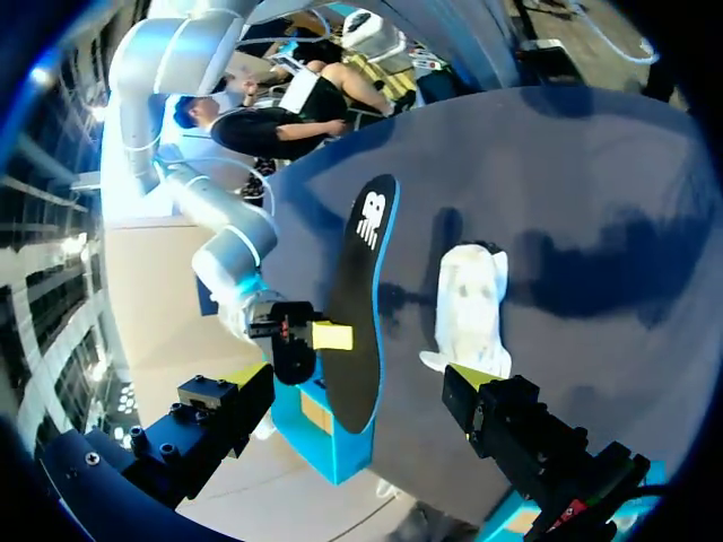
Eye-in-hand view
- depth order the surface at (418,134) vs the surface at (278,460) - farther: The surface at (278,460)
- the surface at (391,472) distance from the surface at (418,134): 85.3 centimetres
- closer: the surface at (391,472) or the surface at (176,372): The surface at (391,472)
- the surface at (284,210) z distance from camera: 81.2 centimetres
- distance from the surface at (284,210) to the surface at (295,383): 67.1 centimetres
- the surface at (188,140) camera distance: 123.5 centimetres
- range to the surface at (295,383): 29.3 centimetres
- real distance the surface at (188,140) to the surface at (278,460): 276.7 centimetres
